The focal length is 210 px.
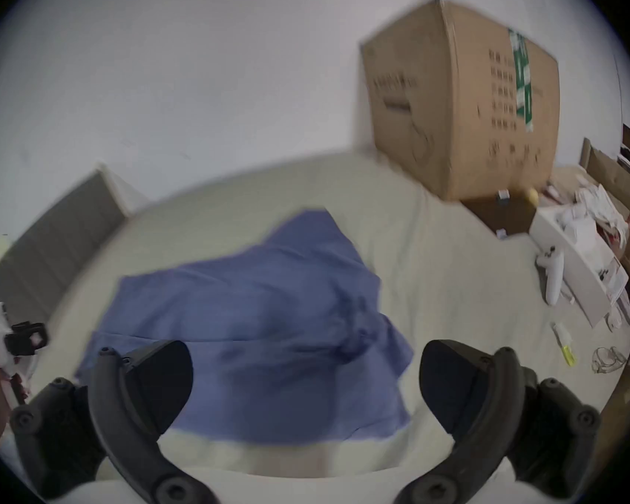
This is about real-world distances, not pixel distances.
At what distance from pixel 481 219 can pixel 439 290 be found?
0.253m

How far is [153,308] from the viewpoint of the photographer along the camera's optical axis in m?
0.339

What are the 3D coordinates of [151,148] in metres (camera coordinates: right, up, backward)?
(-0.846, 0.536, -0.787)

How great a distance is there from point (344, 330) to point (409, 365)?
0.097m

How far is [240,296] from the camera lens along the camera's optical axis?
13.29 inches

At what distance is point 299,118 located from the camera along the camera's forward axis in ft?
2.676

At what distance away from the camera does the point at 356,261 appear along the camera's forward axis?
0.343 m

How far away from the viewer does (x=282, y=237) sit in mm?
421

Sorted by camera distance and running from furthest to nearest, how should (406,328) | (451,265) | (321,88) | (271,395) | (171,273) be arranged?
(321,88)
(171,273)
(451,265)
(406,328)
(271,395)

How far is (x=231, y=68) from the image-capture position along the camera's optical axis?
62.0cm

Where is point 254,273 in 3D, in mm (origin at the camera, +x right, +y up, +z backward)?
(-109, -39, -369)

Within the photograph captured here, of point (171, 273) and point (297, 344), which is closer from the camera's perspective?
point (297, 344)

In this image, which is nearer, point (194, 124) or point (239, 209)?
point (239, 209)

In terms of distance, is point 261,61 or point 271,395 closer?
point 271,395

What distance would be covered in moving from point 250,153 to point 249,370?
0.934 metres

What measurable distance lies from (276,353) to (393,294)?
18.5 centimetres

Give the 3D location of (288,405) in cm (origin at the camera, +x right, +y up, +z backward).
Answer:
(-2.8, -17.7, -20.2)

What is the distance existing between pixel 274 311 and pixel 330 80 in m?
0.931

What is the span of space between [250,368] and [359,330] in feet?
0.493

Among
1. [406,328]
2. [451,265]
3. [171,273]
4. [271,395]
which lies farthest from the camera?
[171,273]

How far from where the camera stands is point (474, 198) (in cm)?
45.2

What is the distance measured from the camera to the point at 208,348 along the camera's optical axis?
26.8 cm

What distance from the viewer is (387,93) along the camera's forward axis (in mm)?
585
